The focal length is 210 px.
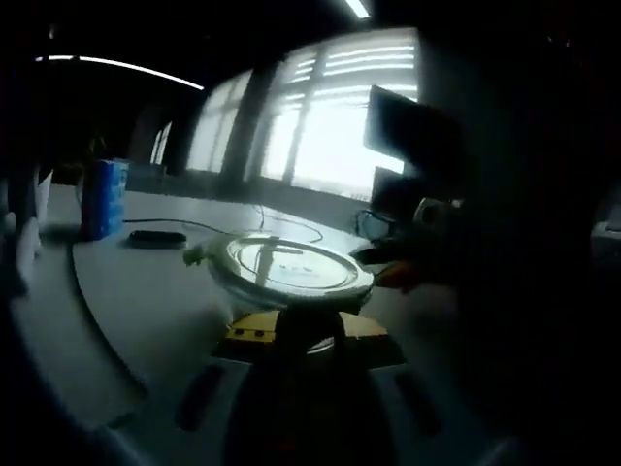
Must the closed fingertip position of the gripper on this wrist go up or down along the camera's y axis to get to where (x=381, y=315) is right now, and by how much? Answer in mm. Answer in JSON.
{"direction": "down", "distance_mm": 77}

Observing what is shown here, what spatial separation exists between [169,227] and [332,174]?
1.44 m

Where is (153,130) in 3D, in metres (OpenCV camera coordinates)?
(-3.898, -2.283, 3.367)

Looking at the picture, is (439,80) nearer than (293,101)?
Yes

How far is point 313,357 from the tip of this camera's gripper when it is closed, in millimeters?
60

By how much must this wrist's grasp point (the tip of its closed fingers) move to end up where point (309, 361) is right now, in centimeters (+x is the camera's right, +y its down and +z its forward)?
(-0.3, 5.7, 1.2)

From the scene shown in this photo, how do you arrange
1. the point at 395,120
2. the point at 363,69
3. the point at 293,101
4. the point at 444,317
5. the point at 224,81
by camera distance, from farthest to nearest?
the point at 224,81 → the point at 293,101 → the point at 363,69 → the point at 395,120 → the point at 444,317

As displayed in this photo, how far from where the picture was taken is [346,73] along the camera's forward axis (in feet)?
5.22

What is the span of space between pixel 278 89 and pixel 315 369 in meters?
2.74

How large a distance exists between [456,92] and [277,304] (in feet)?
5.41

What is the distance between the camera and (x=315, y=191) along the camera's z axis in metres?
1.78

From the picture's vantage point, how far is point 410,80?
122.3 centimetres

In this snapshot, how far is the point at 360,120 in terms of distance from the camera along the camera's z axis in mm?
1522

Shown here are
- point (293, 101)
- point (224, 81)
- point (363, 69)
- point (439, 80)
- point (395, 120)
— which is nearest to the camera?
point (395, 120)

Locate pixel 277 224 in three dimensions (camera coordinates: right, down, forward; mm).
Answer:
(-154, -4, 824)

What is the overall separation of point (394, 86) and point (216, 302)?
5.993ft

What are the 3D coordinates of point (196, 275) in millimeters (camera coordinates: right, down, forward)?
(-166, 69, 245)

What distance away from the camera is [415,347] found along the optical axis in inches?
7.45

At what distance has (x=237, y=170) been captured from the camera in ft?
8.04

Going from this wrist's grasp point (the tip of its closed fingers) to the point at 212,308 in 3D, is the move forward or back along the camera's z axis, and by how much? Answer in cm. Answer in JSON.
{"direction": "forward", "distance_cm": 6.5}

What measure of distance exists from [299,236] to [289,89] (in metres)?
2.13

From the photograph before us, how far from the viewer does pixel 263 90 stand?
2.32 metres

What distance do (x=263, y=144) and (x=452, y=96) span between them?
6.617ft

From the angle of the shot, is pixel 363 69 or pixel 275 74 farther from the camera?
pixel 275 74

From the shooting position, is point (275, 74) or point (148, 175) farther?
point (275, 74)

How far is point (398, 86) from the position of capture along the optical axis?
4.253ft

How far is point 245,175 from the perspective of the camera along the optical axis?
7.682ft
